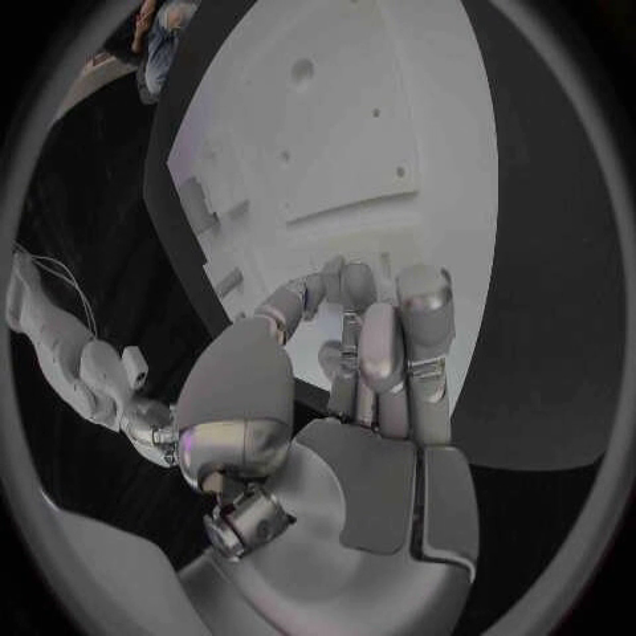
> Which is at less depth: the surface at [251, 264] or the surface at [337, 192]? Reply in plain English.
The surface at [337, 192], by the look of it.
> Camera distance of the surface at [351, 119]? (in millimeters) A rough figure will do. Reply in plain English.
About 78 mm from the camera.
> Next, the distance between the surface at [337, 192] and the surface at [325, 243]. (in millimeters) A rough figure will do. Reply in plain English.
I'd say 34 mm.
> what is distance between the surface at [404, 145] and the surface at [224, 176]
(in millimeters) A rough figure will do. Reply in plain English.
Around 155 mm, point to point.
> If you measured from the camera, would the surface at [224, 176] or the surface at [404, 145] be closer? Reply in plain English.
The surface at [404, 145] is nearer.
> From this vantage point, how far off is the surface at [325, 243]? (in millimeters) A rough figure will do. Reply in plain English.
134 mm.
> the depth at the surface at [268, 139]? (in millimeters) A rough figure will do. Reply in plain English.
I'd estimate 108 mm.
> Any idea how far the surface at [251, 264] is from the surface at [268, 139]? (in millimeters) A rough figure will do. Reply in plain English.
Approximately 117 mm.
